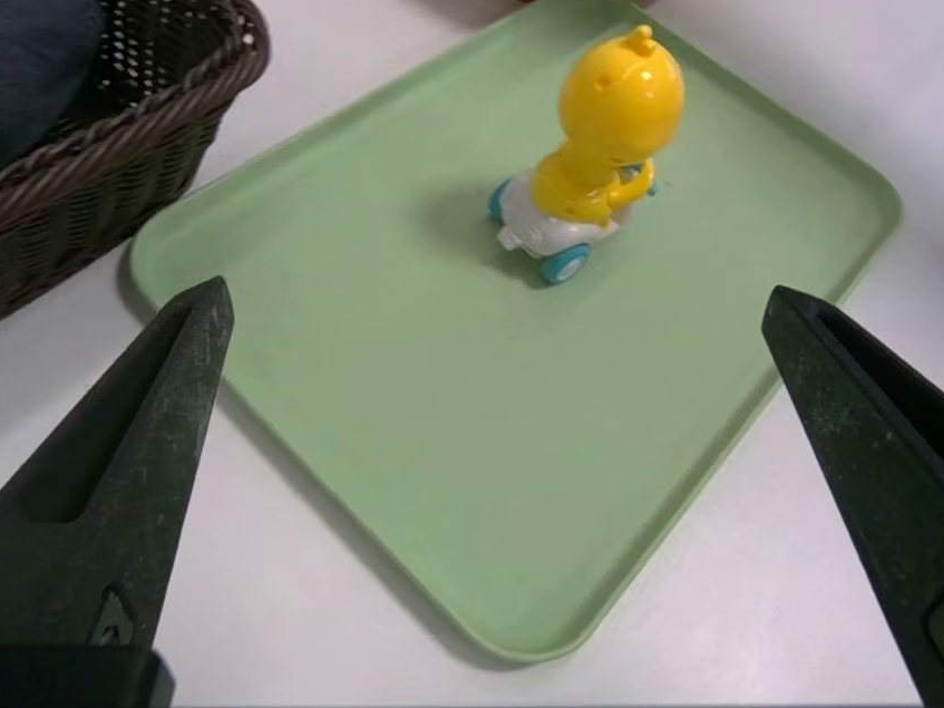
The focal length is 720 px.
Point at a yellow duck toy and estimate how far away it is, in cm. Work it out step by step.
Location: (562, 203)
Edge pixels: (531, 256), (664, 49)
Apparent size = sqrt((664 - 531)^2 + (256 - 49)^2) = 246 px
Actual size: about 10.9 cm
Distance = focal length * actual size / apparent size = 720 * 10.9 / 246 = 31.9 cm
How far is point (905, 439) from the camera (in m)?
0.086
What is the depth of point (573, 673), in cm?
27.7
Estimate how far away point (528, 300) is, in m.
0.365
